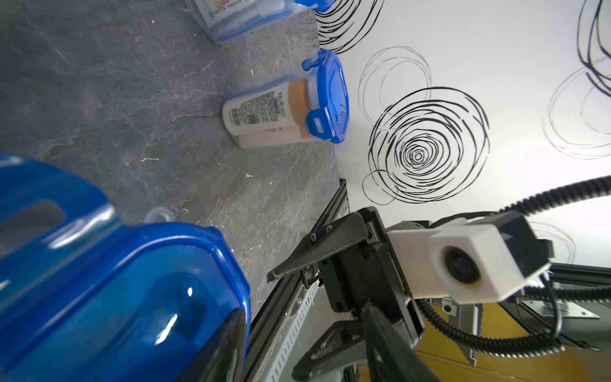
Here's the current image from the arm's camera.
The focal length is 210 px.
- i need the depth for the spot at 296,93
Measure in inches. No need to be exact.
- 9 in
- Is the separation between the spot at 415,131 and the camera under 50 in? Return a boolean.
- true
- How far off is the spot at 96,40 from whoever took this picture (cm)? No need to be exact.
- 17 cm
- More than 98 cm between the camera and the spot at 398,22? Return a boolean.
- false
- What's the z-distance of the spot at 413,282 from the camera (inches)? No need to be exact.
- 7 in
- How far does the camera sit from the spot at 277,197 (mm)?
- 386 mm
